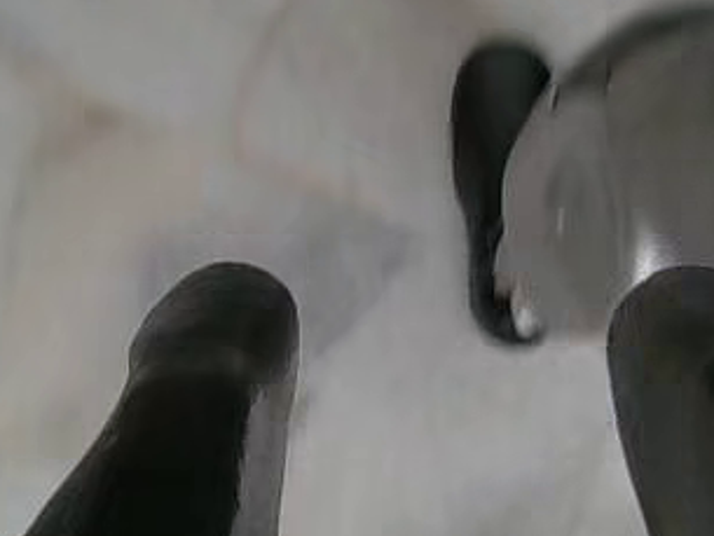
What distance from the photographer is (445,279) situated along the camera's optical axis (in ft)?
1.942

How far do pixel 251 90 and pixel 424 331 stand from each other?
7.26 inches

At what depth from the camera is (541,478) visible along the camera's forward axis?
611mm

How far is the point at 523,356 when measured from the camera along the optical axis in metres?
0.595

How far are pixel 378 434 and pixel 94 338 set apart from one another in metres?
0.195

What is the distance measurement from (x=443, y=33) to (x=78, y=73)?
21.8cm

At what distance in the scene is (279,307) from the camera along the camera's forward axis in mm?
109

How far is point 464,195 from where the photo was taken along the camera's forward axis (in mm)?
572

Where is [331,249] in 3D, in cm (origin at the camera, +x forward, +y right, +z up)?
(59.3, -1.6, 1.1)

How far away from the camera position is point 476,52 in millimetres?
553

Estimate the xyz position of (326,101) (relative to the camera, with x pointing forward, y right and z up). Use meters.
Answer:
(0.565, -0.018, 0.099)

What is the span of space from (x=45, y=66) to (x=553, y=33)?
0.301m

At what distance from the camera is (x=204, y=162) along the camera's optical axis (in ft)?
1.897

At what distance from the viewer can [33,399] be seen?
62.8 cm

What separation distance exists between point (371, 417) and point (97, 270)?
0.654 ft

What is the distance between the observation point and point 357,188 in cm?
57.9

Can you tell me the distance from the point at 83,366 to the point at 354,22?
283mm

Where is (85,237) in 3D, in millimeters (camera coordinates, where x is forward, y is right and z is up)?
(594, -170, 19)
